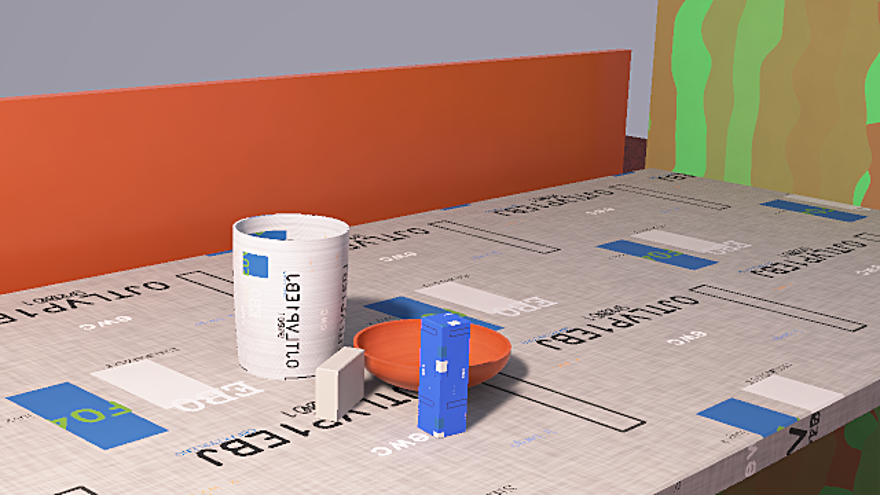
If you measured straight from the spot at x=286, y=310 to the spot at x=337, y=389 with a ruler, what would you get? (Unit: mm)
103
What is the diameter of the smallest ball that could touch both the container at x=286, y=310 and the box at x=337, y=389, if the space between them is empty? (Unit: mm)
42
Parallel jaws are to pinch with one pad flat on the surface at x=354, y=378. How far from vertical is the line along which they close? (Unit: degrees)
90
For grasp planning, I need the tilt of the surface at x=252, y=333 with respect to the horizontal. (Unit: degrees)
86
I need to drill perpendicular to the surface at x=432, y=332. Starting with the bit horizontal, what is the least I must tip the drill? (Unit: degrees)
1
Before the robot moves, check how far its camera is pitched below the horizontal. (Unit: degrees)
14
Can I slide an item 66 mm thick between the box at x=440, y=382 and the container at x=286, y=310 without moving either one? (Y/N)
Y
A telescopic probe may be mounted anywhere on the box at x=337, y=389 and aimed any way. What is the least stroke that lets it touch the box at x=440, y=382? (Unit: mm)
60
